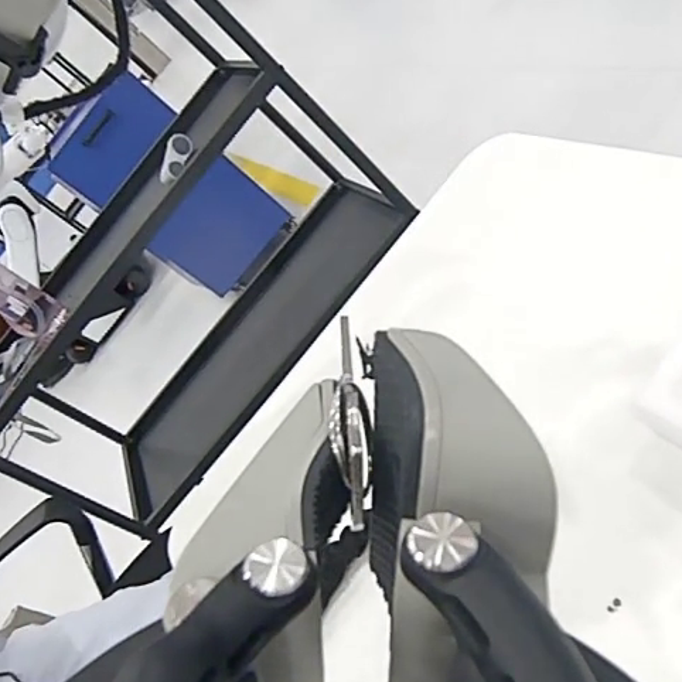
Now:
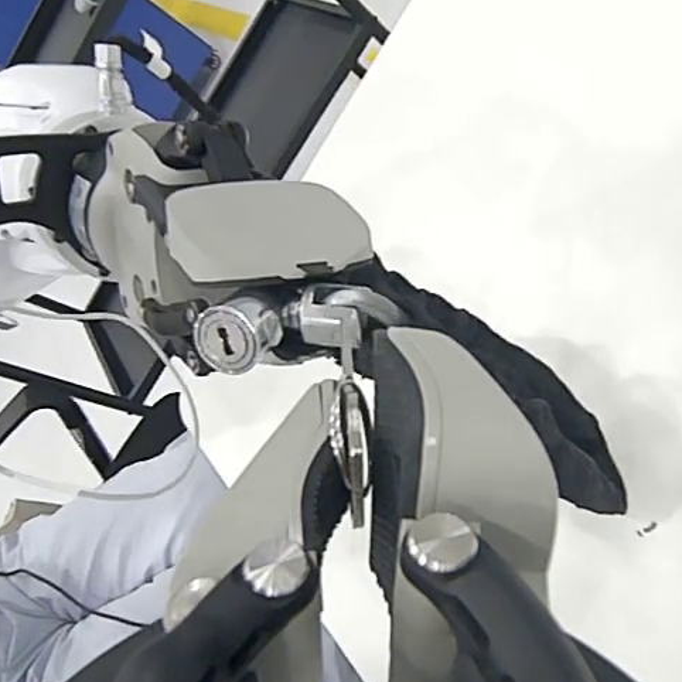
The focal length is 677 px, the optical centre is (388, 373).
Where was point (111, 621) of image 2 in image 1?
out of view
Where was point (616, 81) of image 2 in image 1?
[573, 298]
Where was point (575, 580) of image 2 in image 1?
out of view
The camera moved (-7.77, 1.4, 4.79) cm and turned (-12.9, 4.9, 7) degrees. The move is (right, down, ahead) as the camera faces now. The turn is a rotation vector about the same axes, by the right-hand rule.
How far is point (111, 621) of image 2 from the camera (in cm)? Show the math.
Match in image 1: out of view, so can't triangulate
Estimated depth ~ 74.9 cm
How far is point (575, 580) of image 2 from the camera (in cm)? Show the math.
Match in image 1: out of view, so can't triangulate
Estimated depth ~ 40.4 cm
